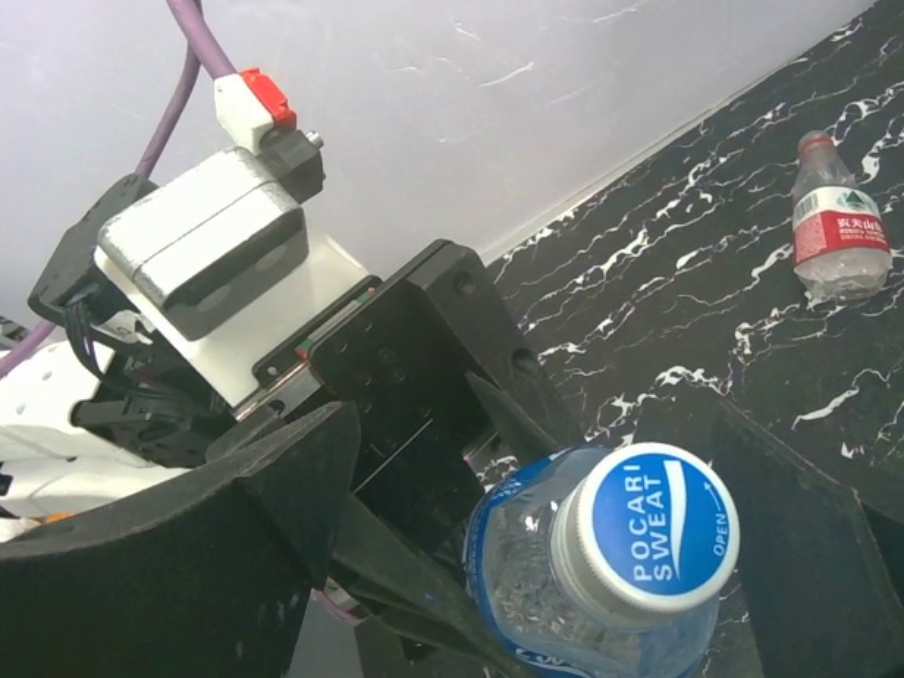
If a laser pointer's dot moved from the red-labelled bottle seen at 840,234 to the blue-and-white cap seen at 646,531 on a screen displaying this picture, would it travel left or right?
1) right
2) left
2

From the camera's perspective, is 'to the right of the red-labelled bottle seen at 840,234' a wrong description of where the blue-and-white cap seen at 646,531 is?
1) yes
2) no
1

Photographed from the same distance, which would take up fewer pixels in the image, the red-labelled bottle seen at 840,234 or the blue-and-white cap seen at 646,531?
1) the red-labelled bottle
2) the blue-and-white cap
2

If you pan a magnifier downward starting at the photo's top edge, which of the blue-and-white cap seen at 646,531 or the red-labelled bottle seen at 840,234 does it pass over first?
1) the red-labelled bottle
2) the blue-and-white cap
1

